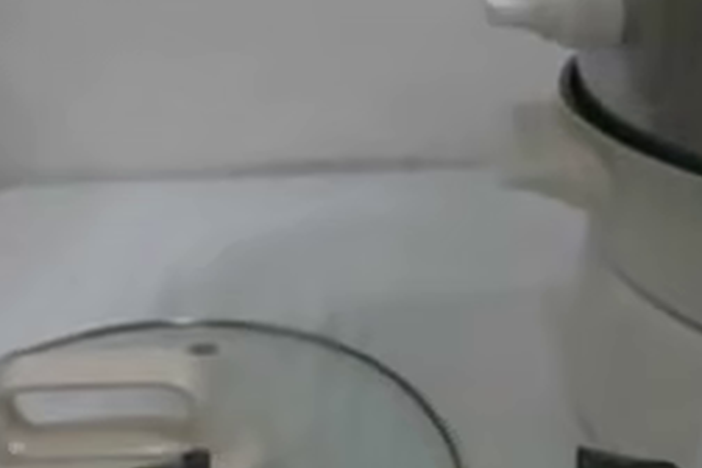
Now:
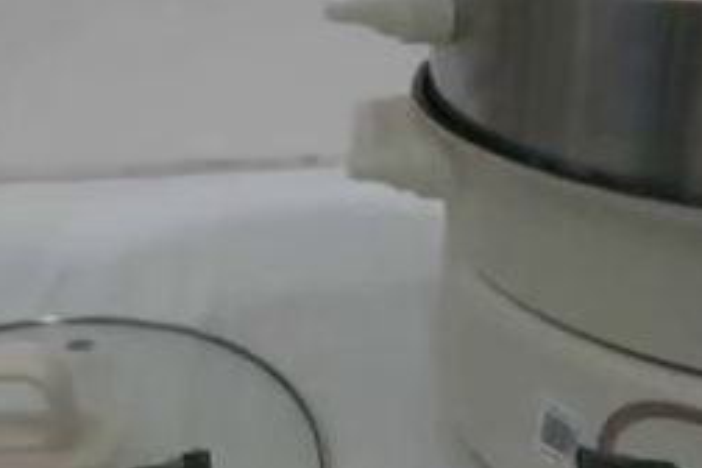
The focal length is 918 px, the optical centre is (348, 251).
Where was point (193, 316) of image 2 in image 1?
[311, 318]
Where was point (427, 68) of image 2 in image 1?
[575, 69]
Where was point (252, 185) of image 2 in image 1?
[358, 183]
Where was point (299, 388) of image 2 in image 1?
[426, 395]
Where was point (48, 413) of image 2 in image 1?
[187, 420]
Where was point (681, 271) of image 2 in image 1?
out of view
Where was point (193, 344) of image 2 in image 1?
[314, 347]
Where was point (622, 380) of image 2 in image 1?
out of view
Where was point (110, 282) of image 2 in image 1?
[224, 282]
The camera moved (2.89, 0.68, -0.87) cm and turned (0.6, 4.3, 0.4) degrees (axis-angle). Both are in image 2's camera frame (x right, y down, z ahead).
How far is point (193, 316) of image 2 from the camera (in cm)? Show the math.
Same point in image 1: (311, 318)
Lens distortion: small
Without the rotation = (311, 318) rotated by (-0.6, -4.3, -0.4) degrees = (242, 329)
Parallax in x = 242 - 193 = 49 px
Pixels from centre = 242 - 348 = -106 px
Depth = (focal length * move right - pixels from centre * move ahead) / parallax = (918 * 2.89 - (-106) * (-0.87)) / 49 = (2653.02 - 92.22) / 49 = 2560.8 / 49 = 52.3 cm
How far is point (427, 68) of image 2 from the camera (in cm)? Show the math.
Same point in image 1: (575, 69)
Lens distortion: small
Without the rotation = (575, 69) rotated by (-0.6, -4.3, -0.4) degrees = (502, 80)
Parallax in x = 502 - 427 = 75 px
Pixels from centre = 502 - 348 = 154 px
Depth = (focal length * move right - pixels from centre * move ahead) / parallax = (918 * 2.89 - 154 * (-0.87)) / 75 = (2653.02 - (-133.98)) / 75 = 2787 / 75 = 37.2 cm
